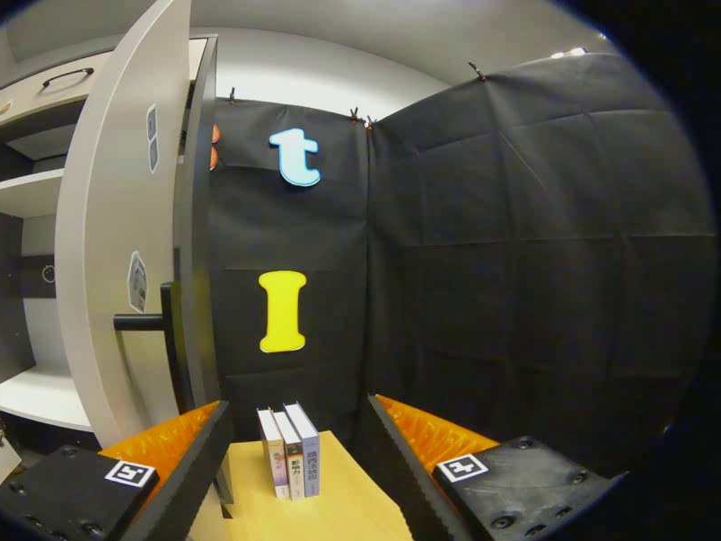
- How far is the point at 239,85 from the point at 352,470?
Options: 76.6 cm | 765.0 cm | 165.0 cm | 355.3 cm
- 165.0 cm
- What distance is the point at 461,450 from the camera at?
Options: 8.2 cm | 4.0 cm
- 8.2 cm
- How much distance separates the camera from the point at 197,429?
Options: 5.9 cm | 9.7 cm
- 9.7 cm
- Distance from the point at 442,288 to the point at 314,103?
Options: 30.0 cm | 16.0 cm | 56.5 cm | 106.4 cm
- 106.4 cm
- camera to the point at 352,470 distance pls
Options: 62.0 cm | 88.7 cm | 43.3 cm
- 62.0 cm
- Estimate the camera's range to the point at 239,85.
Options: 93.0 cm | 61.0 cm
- 93.0 cm
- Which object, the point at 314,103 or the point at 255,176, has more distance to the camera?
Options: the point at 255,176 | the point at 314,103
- the point at 314,103
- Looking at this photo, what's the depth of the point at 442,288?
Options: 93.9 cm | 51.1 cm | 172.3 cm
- 93.9 cm
